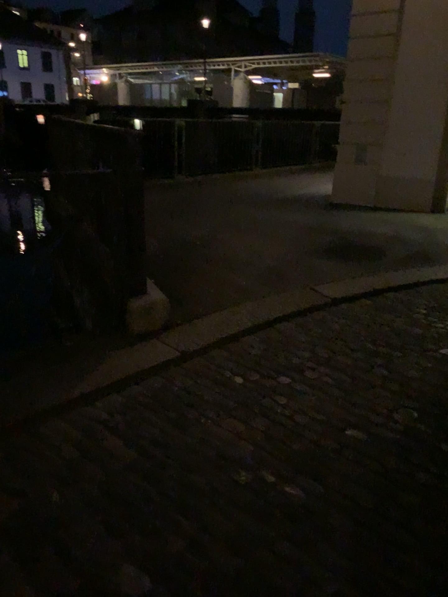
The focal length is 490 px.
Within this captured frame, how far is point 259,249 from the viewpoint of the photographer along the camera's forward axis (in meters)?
4.86

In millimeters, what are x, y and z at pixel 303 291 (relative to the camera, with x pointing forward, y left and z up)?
(3918, -638, 3)

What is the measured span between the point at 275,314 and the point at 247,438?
145 cm

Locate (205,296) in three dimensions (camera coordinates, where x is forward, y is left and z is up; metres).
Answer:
(3.73, 0.13, -0.03)

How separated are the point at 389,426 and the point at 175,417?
3.25ft

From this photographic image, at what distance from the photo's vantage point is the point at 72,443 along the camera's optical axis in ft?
7.04

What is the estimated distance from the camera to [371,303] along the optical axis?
3.71 metres

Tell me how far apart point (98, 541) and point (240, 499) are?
1.68ft

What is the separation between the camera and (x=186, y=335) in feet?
10.3

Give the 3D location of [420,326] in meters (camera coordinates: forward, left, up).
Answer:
(3.28, -1.31, -0.23)

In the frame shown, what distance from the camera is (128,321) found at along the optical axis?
10.1 feet

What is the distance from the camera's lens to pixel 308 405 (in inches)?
95.5

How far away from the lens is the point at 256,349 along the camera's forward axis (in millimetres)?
3033

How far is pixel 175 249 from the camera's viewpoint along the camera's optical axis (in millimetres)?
4746

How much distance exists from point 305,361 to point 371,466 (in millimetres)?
952

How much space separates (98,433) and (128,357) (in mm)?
671

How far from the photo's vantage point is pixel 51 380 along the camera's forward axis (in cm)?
257
